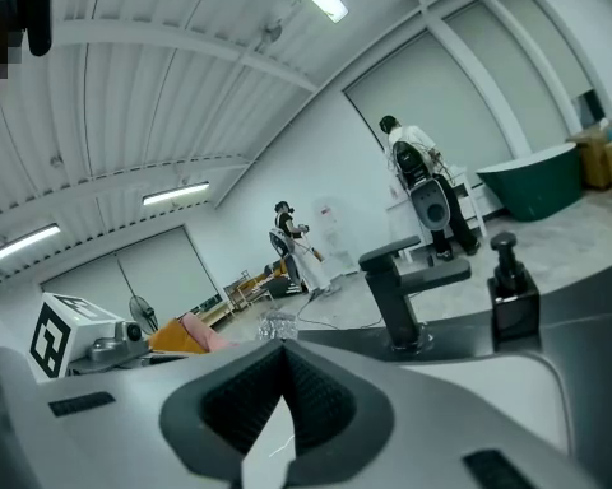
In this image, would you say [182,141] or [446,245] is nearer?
[446,245]

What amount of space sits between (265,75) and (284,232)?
85.00 inches

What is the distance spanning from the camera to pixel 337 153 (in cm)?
286.0

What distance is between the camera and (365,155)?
268.6 centimetres

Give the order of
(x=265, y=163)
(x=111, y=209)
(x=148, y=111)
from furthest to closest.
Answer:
(x=265, y=163)
(x=111, y=209)
(x=148, y=111)

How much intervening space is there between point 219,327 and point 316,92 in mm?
4479

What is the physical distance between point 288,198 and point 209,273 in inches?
99.14

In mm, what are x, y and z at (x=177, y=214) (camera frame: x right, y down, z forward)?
(-2968, -719, 3883)

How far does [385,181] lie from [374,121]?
902mm

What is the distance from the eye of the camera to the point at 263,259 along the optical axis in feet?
14.104

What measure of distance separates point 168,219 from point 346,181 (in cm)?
381.1

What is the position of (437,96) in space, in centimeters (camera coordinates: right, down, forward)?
(178.7, -193.7, 194.5)

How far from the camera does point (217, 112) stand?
6.735 ft

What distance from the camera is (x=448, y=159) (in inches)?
86.49

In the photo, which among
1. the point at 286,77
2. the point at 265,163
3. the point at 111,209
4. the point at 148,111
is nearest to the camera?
the point at 148,111

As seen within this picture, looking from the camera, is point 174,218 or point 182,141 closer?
point 182,141

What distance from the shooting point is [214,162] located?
300.8cm

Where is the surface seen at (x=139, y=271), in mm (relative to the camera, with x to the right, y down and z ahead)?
(-3309, 547, 3011)

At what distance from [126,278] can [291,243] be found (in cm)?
330.0

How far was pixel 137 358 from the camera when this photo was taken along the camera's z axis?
0.125 meters

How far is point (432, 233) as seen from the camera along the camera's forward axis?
1937 millimetres

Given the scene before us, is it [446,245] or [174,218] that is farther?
[174,218]

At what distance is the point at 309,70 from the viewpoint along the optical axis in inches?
84.23
